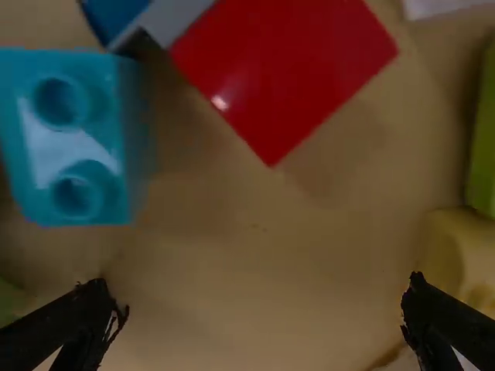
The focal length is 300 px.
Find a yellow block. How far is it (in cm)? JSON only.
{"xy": [457, 259], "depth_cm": 9.7}
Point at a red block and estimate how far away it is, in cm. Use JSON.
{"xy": [286, 66], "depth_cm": 5.6}
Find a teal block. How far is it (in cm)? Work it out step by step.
Position in the image: (73, 139)
Endpoints: (73, 52), (73, 225)
Span in pixels = 225 - 52 = 173 px
Physical span: about 3.3 cm
Depth = focal length * physical span / span in pixels = 300 * 3.3 / 173 = 5.7 cm
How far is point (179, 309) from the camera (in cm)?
10.3
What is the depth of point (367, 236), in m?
0.11
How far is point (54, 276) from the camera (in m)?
0.09
